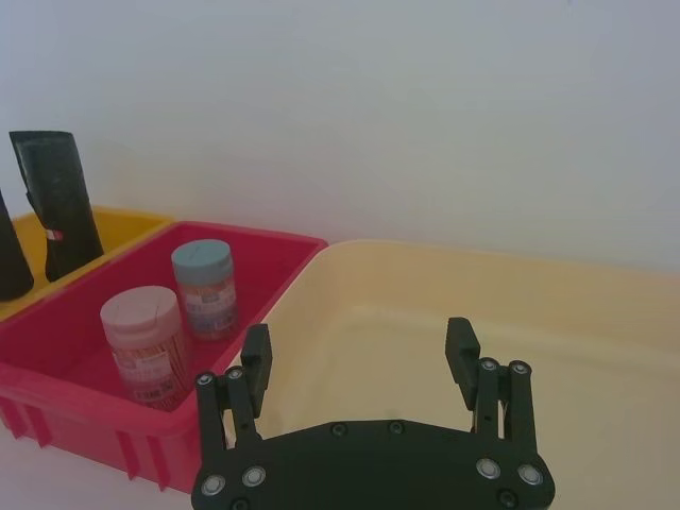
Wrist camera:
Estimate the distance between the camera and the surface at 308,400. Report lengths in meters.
0.320 metres
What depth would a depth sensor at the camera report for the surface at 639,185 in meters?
0.332 metres
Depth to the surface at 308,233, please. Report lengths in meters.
0.461 metres
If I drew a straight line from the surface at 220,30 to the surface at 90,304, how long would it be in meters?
0.278 metres
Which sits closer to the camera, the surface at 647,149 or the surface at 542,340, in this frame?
The surface at 647,149
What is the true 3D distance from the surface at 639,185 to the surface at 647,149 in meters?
0.029 metres
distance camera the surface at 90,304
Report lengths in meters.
0.349 metres
